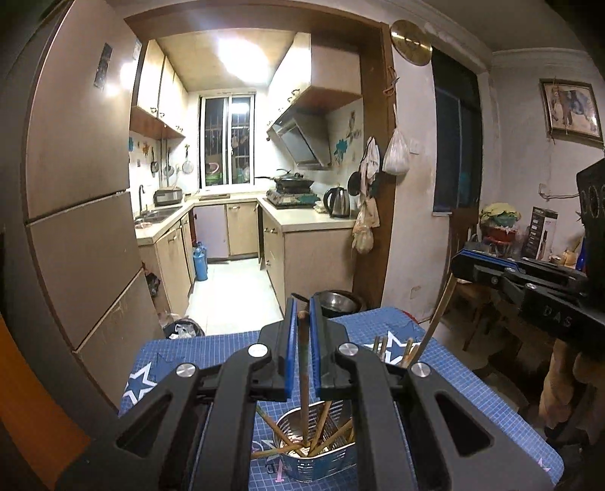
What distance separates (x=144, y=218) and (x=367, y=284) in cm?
184.9

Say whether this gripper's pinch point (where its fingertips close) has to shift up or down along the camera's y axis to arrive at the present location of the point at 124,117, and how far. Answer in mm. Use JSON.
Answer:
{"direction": "up", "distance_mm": 552}

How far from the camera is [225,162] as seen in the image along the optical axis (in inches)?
116.90

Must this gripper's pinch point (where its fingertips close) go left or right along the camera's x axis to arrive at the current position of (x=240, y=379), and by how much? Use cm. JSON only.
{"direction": "left", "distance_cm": 1.9}

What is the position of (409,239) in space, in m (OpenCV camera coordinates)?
(0.665, -0.063, 1.356)

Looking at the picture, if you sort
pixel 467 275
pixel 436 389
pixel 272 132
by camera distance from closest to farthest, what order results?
pixel 436 389, pixel 467 275, pixel 272 132

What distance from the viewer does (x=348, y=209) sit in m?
1.59

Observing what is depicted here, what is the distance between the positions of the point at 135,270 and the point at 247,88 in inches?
115.30

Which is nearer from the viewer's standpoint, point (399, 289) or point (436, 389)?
point (436, 389)

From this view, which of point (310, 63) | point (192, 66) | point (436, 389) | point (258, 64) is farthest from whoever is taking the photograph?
point (258, 64)

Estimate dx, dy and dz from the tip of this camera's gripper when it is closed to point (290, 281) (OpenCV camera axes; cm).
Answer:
(-8.5, 17.5, 140.6)

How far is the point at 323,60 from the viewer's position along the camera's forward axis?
1.10 m

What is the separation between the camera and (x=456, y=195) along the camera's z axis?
1.51 metres

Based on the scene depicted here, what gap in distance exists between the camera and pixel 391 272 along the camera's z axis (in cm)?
138.6

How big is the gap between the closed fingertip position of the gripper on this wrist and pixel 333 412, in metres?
0.23

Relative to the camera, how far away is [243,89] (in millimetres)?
2565

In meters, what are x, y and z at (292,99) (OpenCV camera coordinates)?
(-0.083, -1.130, 1.489)

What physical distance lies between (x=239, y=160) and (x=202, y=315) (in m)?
2.21

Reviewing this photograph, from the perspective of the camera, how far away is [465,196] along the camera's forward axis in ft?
5.18

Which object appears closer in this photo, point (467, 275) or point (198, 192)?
point (467, 275)

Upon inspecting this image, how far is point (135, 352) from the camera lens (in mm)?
633

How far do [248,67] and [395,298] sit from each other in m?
2.67

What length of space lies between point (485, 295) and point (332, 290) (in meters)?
1.13

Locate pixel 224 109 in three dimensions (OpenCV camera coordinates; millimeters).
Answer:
(-1104, -1948, 2670)

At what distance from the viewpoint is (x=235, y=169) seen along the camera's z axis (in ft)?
10.02

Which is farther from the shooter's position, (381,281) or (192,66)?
(192,66)

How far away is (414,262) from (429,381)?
1551 millimetres
